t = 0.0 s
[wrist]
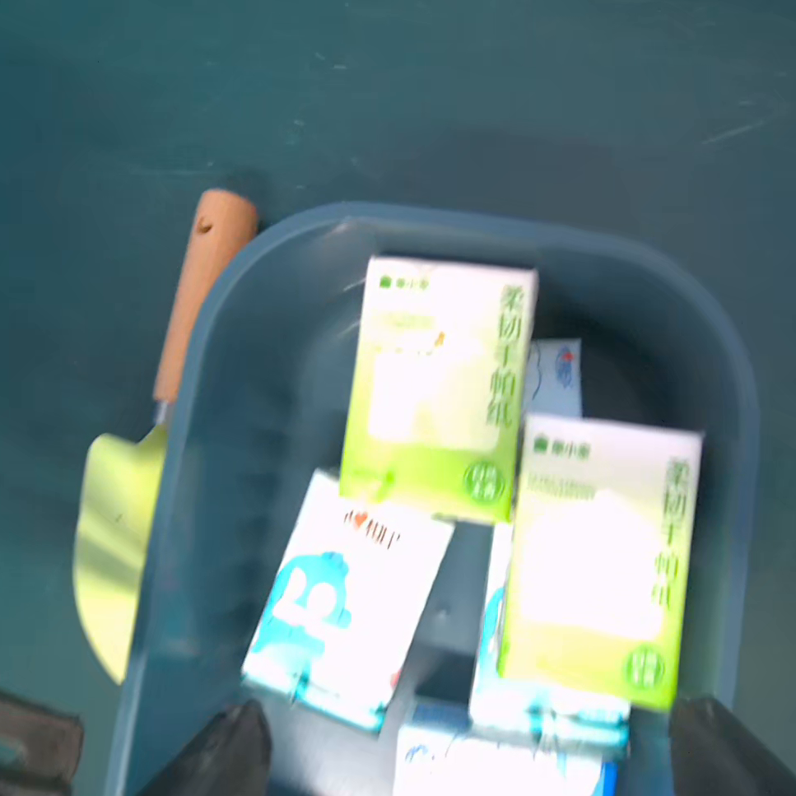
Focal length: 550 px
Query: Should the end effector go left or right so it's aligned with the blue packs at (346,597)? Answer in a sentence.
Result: The side of the gripper that the blue packs at (346,597) is on is the left.
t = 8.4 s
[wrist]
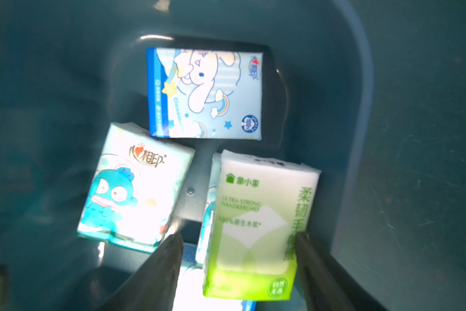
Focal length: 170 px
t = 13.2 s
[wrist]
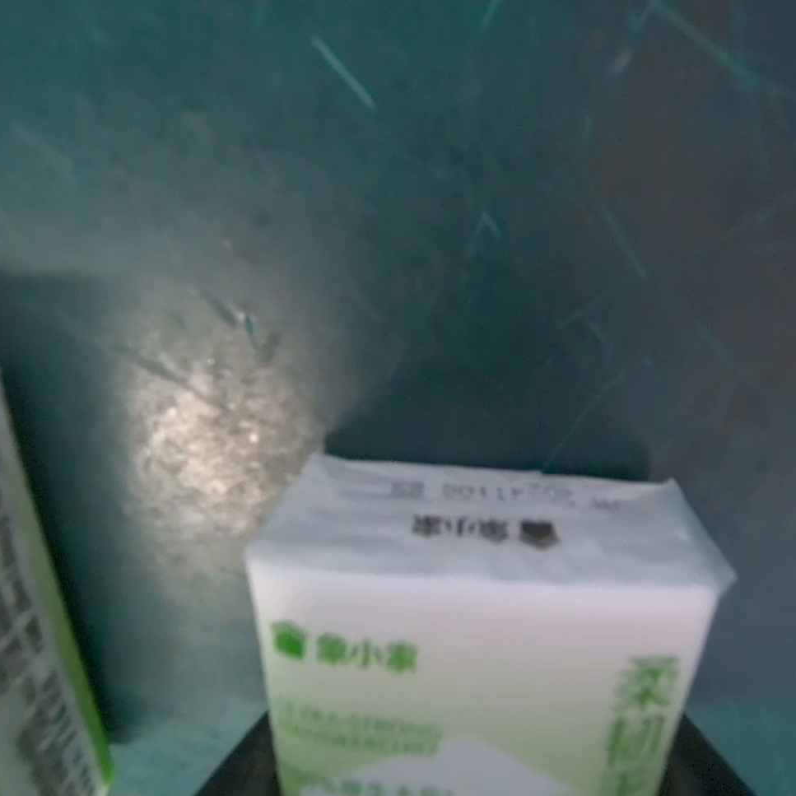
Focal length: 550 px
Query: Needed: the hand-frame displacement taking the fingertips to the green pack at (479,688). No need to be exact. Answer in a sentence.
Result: My fingers reach the green pack at (479,688) once I move 2 millimetres left, 35 millimetres up and 16 millimetres back.
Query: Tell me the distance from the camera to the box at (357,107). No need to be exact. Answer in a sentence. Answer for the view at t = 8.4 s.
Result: Relative to the camera, the box at (357,107) sits at a depth of 84 millimetres.
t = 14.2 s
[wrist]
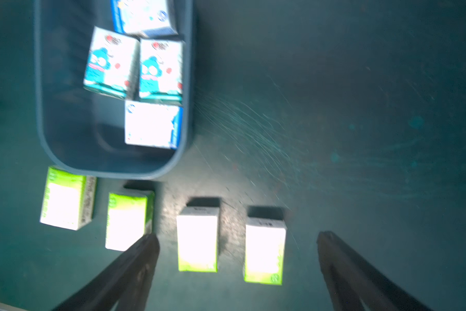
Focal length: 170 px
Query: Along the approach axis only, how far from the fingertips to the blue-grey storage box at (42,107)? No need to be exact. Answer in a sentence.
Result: Projected onto the approach axis, the distance from the fingertips to the blue-grey storage box at (42,107) comes to 128 millimetres.
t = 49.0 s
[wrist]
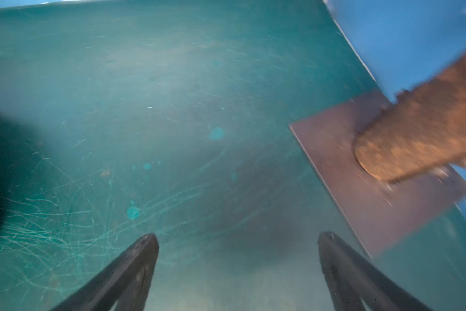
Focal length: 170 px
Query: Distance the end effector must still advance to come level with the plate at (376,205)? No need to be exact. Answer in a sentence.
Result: Measured along the approach axis, the fingertips are short of the plate at (376,205) by 84 millimetres.
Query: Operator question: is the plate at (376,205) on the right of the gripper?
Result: yes
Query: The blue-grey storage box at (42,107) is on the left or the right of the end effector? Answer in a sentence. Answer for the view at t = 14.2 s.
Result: To bring the tool in line with the blue-grey storage box at (42,107), nudge it left.
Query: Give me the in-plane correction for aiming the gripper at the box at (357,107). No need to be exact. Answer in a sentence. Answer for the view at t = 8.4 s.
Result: The end effector points straight at the box at (357,107) after shifting 55 millimetres right and 68 millimetres up.
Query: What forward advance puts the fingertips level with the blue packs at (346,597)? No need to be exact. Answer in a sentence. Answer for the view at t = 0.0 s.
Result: The forward distance from the fingertips along the tool axis to the blue packs at (346,597) is 86 millimetres.
